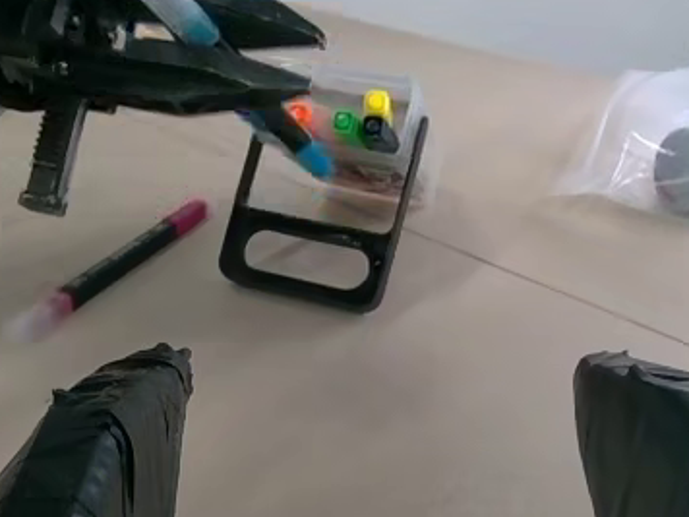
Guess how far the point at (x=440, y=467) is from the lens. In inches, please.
Around 9.9in.
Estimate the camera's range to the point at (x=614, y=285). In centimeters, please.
It's 36.6cm away.
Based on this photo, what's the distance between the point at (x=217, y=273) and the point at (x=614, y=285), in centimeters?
I get 18.7cm.
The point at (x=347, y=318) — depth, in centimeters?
Estimated at 32.9cm.
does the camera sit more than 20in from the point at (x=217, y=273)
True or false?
false
